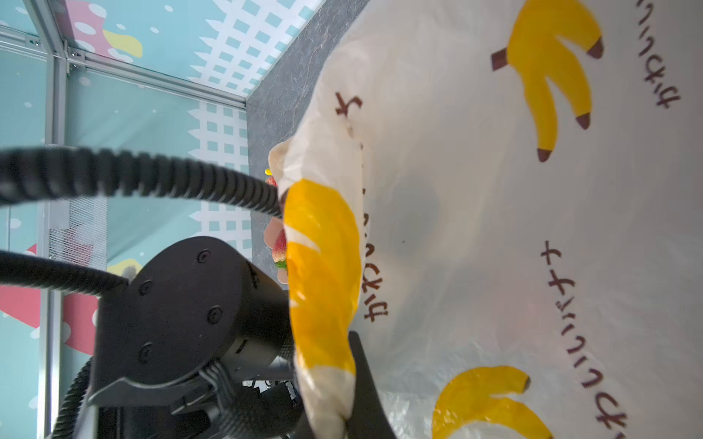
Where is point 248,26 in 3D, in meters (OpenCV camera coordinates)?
(-0.223, -0.397, 0.565)

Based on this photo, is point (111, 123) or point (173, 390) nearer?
point (173, 390)

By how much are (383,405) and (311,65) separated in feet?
1.808

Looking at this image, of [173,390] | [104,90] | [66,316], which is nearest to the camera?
[173,390]

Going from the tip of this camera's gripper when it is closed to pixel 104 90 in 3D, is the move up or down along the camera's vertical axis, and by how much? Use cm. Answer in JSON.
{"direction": "up", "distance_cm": 34.1}

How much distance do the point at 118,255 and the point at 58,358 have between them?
8.62 inches

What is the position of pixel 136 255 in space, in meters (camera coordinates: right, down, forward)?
(-0.547, 0.110, 0.644)

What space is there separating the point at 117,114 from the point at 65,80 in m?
0.103

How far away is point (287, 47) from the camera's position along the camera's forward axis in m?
0.618

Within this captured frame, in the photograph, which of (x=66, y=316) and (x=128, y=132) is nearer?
(x=66, y=316)

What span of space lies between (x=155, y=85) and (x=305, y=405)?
907 millimetres

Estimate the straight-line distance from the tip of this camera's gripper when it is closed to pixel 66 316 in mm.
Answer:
796

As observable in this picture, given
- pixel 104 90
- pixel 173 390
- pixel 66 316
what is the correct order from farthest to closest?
pixel 104 90
pixel 66 316
pixel 173 390

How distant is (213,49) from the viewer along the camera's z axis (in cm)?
62.8

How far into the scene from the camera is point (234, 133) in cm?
84.1

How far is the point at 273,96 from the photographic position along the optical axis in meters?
0.653

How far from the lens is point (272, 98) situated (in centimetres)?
65.8

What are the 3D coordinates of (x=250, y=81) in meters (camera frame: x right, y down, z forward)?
(-0.292, -0.374, 0.757)

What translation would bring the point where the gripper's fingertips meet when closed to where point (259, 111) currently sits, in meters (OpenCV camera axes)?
(-0.255, -0.325, 0.635)

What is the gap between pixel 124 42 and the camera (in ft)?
1.931

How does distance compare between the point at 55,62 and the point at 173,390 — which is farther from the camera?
the point at 55,62

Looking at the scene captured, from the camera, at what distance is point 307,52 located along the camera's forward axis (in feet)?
1.717

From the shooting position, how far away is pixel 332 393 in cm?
6.4

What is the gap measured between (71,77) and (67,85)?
2.4 centimetres

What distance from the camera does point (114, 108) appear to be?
2.109ft

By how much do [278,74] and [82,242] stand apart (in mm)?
568
